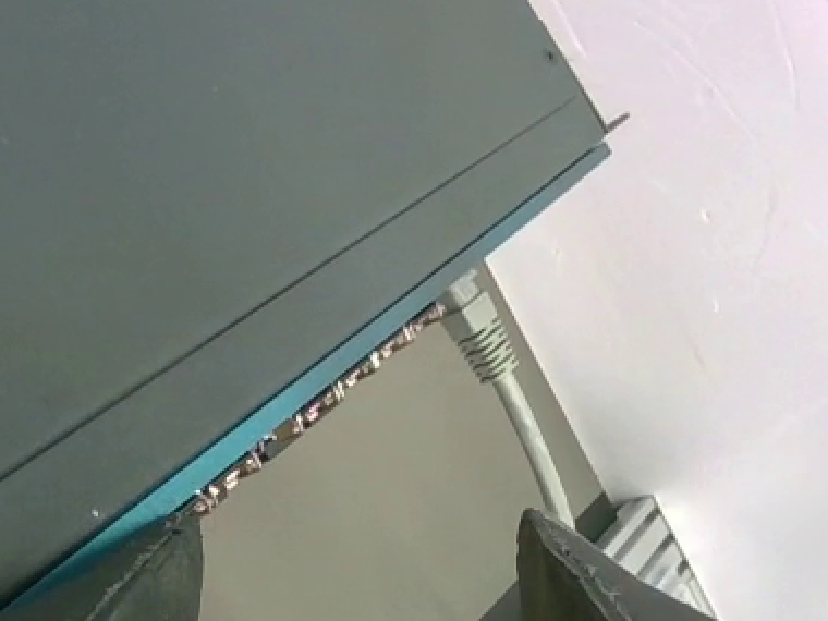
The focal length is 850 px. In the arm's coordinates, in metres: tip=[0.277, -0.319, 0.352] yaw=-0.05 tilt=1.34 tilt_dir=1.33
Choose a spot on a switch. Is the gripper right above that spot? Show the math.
Switch: at (35, 181)
Spot straight below the gripper: (302, 550)
Offset right in the picture ≈ -0.061 m
Offset up in the picture ≈ 0.055 m
Picture right, in the arm's axes = (cos(yaw), sin(yaw)) = (cos(-0.05), sin(-0.05)) = (0.999, -0.050)
Picture up, in the arm's axes = (-sin(yaw), cos(yaw)) = (0.050, 0.999)
Move = offset right * picture right + offset up * picture up = -0.061 * (0.999, -0.050) + 0.055 * (0.050, 0.999) = (-0.058, 0.058) m
Goal = tip + move = (0.277, -0.319) + (-0.058, 0.058) = (0.219, -0.261) m
Length of the move = sqrt((-0.058)^2 + 0.058^2) = 0.082 m
Lined up (within 0.02 m)? 0.082 >= 0.02, so no
